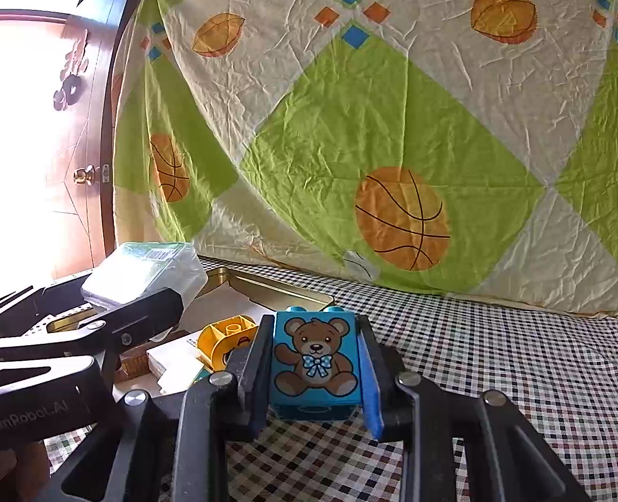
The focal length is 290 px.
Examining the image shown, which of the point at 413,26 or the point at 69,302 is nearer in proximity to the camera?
the point at 69,302

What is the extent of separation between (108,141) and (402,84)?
0.779m

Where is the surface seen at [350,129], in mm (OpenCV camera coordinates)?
(65, -190, 421)

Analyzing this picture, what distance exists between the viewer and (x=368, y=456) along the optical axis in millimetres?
170

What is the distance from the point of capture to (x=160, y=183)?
0.593 metres

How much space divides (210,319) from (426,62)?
48.8 cm

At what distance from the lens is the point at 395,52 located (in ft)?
1.197

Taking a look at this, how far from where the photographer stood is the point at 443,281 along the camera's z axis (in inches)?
16.71

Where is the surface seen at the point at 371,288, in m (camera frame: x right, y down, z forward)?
(0.109, 0.066, 0.492)

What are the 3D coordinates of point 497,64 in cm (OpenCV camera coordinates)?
(29.0, -28.8, 30.7)

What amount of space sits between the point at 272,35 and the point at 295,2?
8.4cm

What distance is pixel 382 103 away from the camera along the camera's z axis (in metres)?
0.394

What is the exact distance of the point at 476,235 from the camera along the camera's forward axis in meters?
0.383

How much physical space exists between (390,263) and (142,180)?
24.82 inches

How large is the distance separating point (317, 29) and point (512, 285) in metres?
0.543

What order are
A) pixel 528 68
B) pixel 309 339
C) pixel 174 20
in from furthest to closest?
pixel 174 20 > pixel 528 68 > pixel 309 339

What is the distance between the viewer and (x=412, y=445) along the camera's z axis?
52 mm

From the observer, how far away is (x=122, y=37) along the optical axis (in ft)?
1.783

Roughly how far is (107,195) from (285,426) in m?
0.810

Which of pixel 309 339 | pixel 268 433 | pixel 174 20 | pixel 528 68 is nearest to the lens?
pixel 309 339

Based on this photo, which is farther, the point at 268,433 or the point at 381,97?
the point at 381,97

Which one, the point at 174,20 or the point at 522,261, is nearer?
the point at 522,261

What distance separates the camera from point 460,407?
0.214ft
